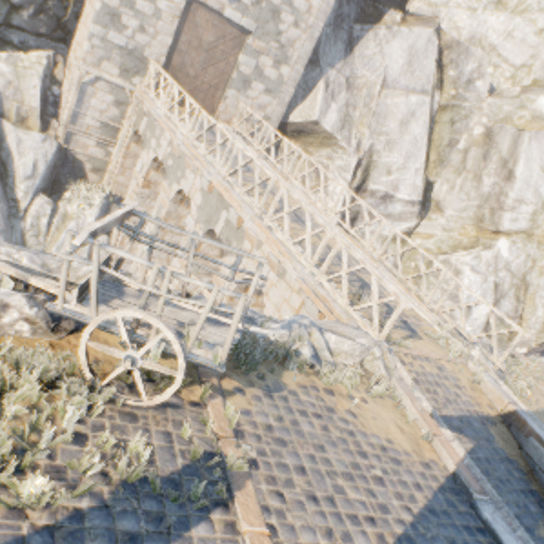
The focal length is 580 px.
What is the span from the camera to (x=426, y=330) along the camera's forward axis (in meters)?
14.4

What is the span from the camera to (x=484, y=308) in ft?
91.2

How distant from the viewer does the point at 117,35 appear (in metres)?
24.4

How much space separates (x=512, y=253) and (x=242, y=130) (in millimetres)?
14278

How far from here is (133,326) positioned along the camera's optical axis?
6.58 metres

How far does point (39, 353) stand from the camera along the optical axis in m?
6.73

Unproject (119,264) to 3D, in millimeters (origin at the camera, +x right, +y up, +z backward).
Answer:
(-1982, 36, -7908)

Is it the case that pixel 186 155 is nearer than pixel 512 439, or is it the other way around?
pixel 512 439

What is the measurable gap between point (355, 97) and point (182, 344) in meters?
26.2

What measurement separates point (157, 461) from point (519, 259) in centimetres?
2597

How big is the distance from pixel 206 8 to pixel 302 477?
22877 mm

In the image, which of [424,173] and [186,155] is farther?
[424,173]

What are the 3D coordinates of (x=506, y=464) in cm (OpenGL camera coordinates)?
(471, -388, -1094)

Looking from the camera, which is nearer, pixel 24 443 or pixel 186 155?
pixel 24 443

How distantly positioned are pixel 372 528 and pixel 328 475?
89cm

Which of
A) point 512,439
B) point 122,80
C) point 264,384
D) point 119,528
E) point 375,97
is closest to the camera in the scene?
point 119,528

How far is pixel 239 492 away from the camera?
613cm

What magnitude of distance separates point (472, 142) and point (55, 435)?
29.7 metres

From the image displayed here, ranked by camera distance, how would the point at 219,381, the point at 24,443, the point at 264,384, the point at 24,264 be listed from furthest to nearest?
the point at 264,384
the point at 219,381
the point at 24,264
the point at 24,443

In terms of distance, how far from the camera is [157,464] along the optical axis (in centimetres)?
566

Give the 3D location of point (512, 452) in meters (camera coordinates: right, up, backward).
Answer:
(5.04, -3.79, -11.46)

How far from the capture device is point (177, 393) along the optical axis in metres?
7.41

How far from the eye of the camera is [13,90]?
960 inches
